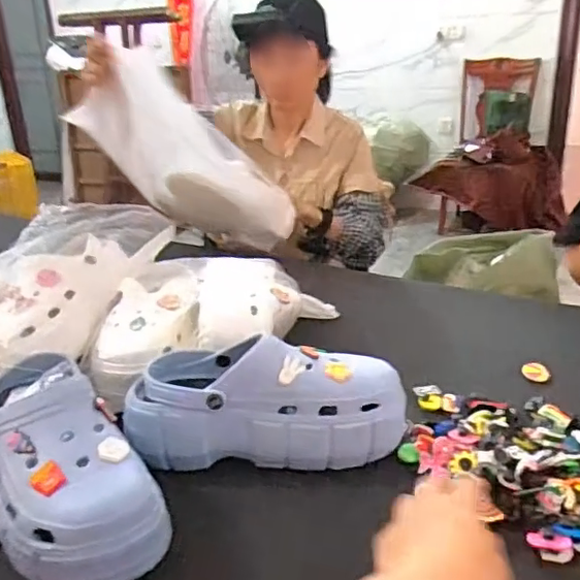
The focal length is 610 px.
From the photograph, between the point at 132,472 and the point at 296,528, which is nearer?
the point at 132,472

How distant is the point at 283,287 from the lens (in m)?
0.741

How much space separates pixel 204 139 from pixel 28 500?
2.232 ft

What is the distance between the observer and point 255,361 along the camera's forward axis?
53.7cm

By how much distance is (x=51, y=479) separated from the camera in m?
0.449

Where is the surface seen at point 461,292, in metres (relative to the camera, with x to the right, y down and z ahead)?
(0.264, 0.004, 0.935)

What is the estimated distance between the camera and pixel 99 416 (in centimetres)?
49.3

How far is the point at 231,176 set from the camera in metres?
1.040

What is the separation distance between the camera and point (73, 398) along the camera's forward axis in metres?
0.498

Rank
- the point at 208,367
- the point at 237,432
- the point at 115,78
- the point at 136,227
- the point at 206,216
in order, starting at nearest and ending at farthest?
1. the point at 237,432
2. the point at 208,367
3. the point at 136,227
4. the point at 115,78
5. the point at 206,216

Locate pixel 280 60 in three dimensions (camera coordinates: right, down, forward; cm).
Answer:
(-1.9, -45.7, 121.1)

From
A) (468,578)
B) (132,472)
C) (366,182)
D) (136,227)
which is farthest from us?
(366,182)

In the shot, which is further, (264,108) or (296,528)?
(264,108)

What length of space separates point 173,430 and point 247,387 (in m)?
0.077

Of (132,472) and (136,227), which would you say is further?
(136,227)

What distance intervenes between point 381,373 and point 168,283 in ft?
1.026

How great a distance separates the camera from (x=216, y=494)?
58.1 centimetres

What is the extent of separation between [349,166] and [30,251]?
2.482 ft

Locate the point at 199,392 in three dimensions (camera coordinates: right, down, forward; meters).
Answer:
(-0.080, 0.091, 0.541)

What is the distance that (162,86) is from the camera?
0.926 m

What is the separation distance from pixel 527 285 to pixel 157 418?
4.331 feet

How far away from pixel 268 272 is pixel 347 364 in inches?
10.17

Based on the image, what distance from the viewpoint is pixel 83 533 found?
0.425 m
